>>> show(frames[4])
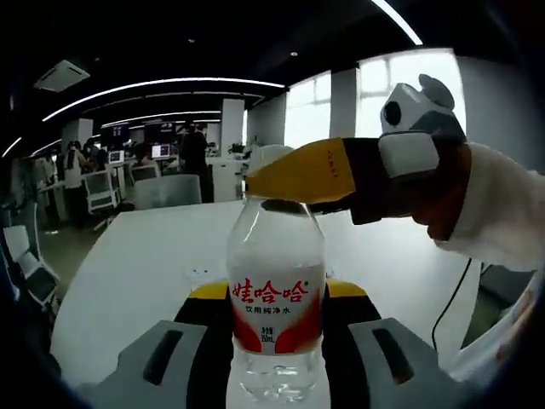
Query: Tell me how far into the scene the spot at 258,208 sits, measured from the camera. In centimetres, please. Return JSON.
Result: {"estimate_cm": 9.0}
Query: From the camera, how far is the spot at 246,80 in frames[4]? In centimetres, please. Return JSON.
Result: {"estimate_cm": 328.0}
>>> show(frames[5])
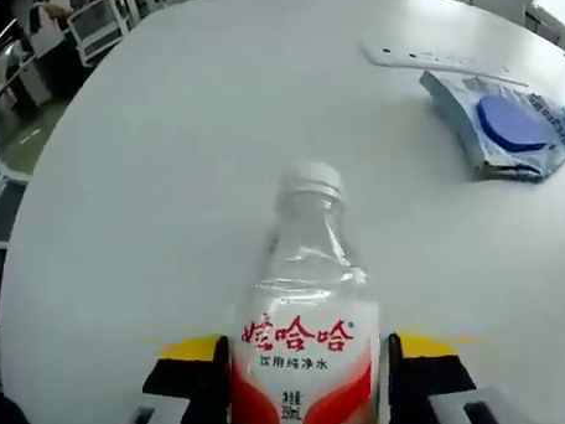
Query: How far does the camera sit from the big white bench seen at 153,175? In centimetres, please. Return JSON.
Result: {"estimate_cm": 18.9}
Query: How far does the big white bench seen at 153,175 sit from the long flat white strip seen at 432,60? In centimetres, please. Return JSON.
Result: {"estimate_cm": 34.0}
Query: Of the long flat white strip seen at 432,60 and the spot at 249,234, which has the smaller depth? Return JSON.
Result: {"estimate": "spot at 249,234"}
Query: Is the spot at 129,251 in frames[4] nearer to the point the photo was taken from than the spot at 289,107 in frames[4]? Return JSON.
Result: {"estimate": true}
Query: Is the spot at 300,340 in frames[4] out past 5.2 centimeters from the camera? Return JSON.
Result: {"estimate": true}
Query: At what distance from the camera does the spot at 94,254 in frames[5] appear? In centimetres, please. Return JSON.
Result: {"estimate_cm": 15.9}
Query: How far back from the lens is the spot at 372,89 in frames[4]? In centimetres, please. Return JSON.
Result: {"estimate_cm": 206.8}
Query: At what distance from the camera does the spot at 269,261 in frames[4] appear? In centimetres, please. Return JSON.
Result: {"estimate_cm": 7.4}
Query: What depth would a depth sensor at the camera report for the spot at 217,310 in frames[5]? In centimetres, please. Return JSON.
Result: {"estimate_cm": 13.4}
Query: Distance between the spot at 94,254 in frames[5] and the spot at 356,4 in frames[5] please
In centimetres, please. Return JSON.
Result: {"estimate_cm": 57.1}
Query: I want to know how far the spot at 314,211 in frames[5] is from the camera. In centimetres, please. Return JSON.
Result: {"estimate_cm": 10.5}
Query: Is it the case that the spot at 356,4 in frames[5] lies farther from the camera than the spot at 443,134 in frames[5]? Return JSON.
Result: {"estimate": true}
